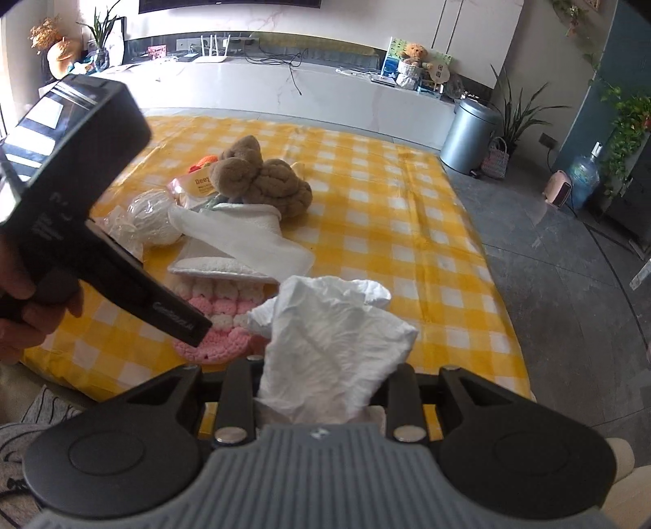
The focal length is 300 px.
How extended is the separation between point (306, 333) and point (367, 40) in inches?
77.52

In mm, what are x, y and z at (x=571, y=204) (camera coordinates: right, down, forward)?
(1819, -508, 1610)

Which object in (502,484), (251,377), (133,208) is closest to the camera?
(502,484)

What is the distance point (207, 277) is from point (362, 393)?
8.38 inches

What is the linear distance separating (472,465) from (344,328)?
2.33 inches

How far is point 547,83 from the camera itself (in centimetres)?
134.1

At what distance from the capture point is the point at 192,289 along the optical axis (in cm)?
26.9

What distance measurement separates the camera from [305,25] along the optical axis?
1.373 meters

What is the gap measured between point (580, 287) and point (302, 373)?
163.5cm

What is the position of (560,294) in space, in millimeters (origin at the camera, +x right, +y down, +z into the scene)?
(1054, 85, 1034)

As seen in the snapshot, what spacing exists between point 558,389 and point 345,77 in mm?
1751

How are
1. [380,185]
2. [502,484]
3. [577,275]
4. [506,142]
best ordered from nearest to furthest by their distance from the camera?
[502,484], [380,185], [577,275], [506,142]

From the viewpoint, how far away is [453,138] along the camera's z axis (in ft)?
4.822

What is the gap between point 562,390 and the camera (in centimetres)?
73.0

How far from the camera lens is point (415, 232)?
416 mm

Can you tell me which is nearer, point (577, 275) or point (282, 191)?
point (282, 191)

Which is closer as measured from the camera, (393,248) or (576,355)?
(393,248)

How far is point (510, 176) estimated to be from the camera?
1.681m

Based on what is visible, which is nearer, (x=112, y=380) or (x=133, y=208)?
(x=112, y=380)

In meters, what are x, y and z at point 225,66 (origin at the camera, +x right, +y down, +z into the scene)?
(-0.547, -1.198, 1.389)

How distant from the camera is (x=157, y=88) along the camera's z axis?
146.0 cm

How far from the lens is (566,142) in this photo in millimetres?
1613

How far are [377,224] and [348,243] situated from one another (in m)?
0.063
